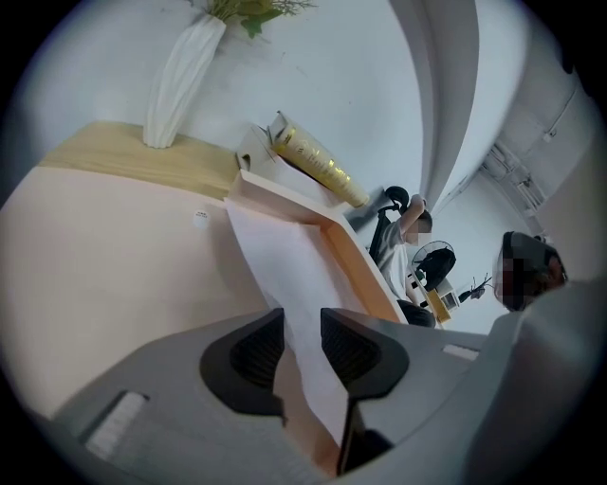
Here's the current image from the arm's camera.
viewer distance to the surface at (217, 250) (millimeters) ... 136
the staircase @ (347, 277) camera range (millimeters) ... not visible
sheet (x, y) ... (284, 276)
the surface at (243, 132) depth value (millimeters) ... 273
